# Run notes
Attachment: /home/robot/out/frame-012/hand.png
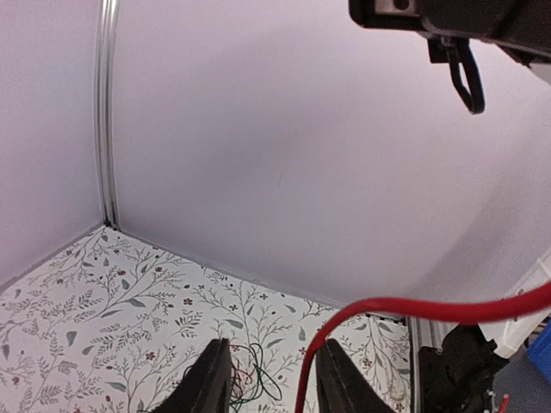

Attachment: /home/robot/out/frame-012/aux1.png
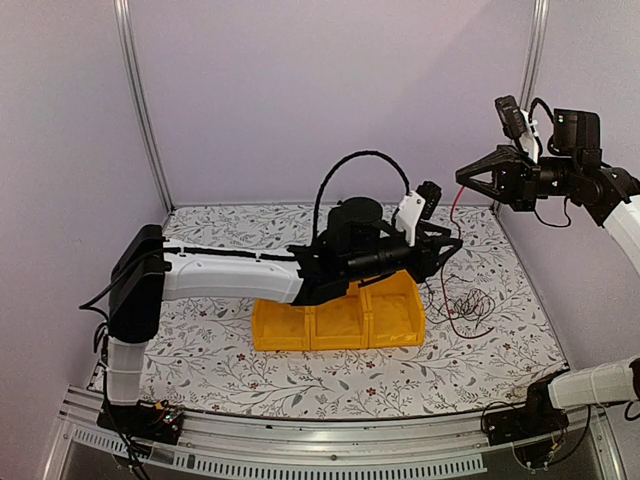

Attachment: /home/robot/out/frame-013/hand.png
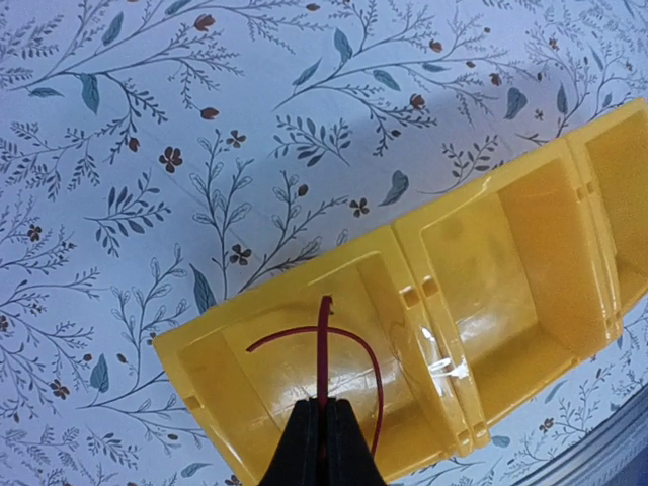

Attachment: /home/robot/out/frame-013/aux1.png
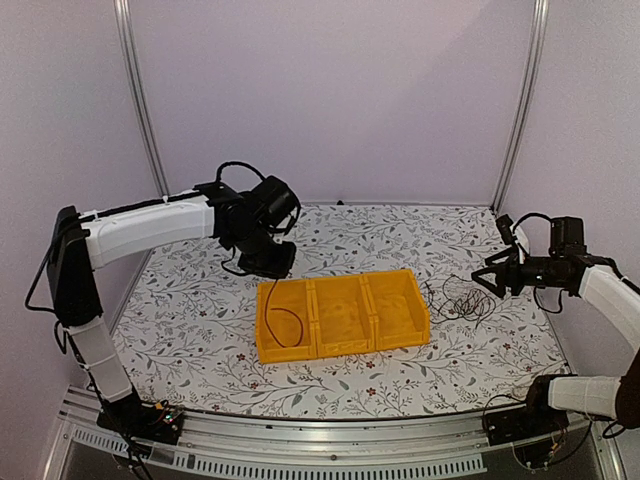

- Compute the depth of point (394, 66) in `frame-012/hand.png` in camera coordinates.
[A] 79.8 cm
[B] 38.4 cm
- [B]
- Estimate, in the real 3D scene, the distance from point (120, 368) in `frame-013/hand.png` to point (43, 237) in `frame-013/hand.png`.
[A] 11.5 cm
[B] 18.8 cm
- [A]
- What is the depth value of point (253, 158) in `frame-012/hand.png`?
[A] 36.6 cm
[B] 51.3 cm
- [B]
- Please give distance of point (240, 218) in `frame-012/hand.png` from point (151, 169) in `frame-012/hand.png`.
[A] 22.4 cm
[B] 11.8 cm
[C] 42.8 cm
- [A]
